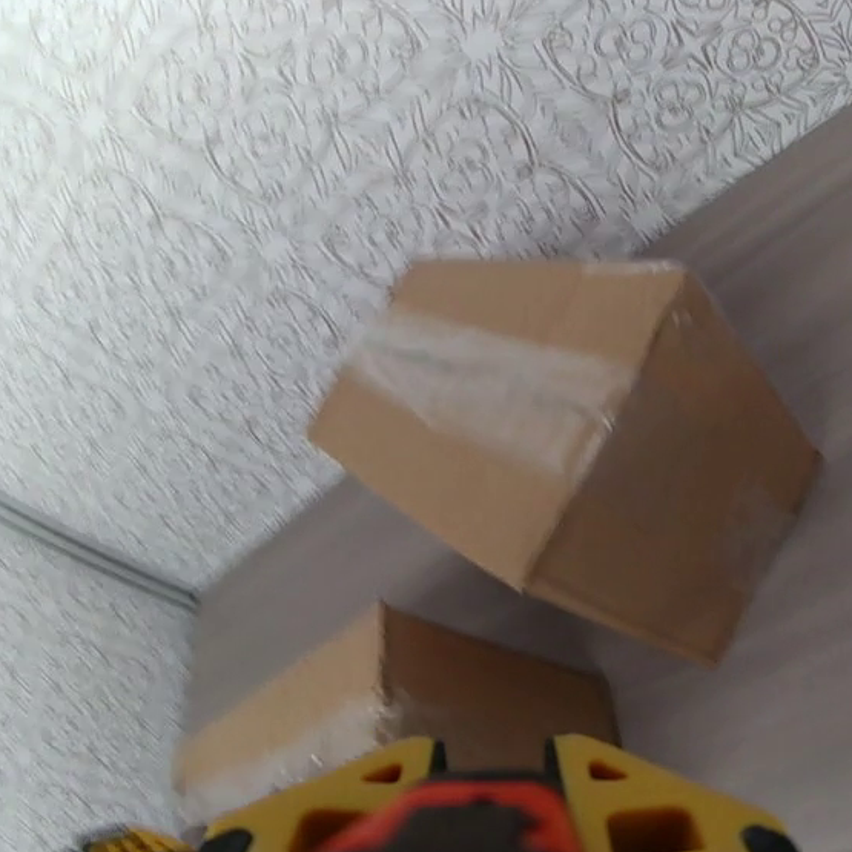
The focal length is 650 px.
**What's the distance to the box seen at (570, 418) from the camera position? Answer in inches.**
Roughly 9.1 in.

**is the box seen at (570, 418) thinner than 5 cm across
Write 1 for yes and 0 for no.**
0

